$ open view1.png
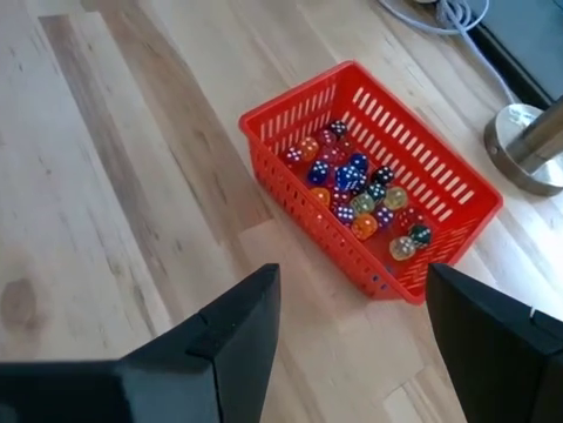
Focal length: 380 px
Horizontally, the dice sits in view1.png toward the right.
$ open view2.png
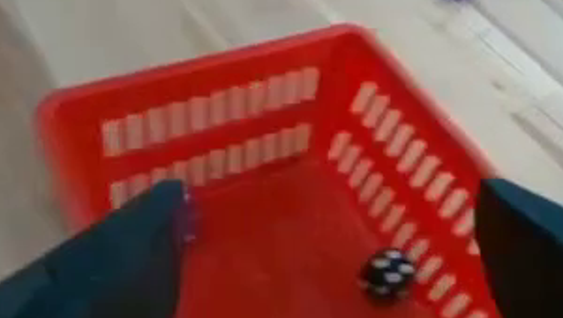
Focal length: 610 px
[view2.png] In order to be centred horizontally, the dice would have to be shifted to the left.
